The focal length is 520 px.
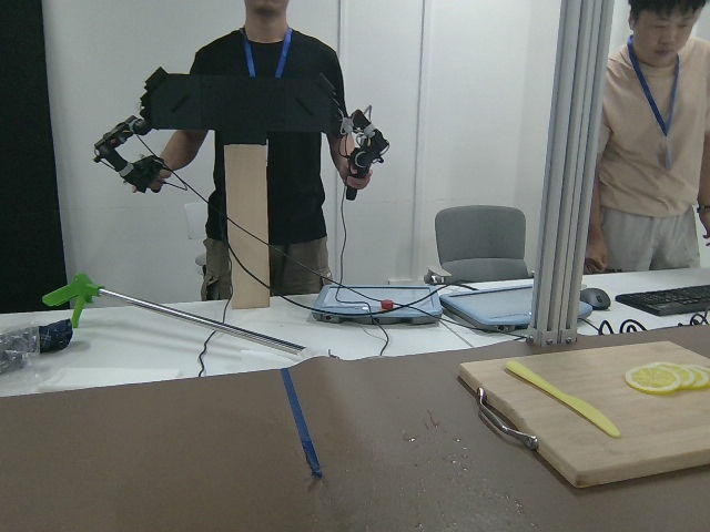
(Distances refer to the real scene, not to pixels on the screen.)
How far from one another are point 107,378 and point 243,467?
1.672ft

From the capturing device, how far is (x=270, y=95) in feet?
3.836

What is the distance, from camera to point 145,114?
114.1 cm

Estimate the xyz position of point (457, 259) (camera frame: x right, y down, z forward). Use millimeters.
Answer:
(465, -42, 2354)

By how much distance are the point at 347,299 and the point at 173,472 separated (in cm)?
78.7

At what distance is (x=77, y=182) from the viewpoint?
2.285 m

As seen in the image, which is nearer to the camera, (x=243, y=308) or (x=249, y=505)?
(x=249, y=505)

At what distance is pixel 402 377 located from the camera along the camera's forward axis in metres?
0.655

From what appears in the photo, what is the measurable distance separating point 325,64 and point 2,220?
59.41 inches

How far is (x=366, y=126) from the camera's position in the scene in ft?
4.189

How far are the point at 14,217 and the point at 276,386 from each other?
2006 millimetres

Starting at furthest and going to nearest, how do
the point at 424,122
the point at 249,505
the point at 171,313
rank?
the point at 424,122, the point at 171,313, the point at 249,505

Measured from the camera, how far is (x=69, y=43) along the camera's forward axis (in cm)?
216.8

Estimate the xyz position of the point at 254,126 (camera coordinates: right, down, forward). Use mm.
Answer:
(-231, -325, 1180)

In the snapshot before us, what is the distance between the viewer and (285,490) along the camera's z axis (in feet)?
1.446

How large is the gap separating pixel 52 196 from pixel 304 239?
1.238 meters

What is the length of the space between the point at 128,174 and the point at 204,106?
321 mm

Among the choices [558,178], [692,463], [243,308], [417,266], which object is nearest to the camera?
[692,463]

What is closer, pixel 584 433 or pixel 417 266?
pixel 584 433

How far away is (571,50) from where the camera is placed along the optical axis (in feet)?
2.160

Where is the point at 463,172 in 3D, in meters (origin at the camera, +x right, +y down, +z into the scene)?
(0.577, -0.519, 2.766)

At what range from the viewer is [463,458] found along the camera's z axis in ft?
1.601

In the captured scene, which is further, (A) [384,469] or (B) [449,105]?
(B) [449,105]
